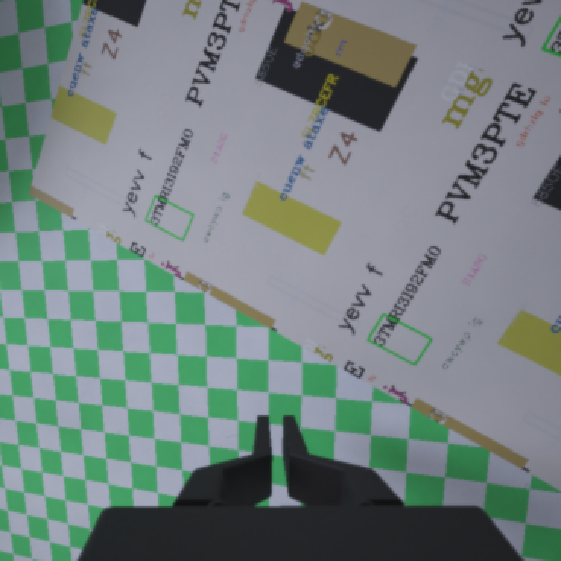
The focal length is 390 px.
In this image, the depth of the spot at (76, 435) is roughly 182 mm.
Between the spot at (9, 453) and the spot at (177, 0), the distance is 232 mm.
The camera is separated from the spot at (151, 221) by 168 mm.
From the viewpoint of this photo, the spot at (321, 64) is 151 mm away.
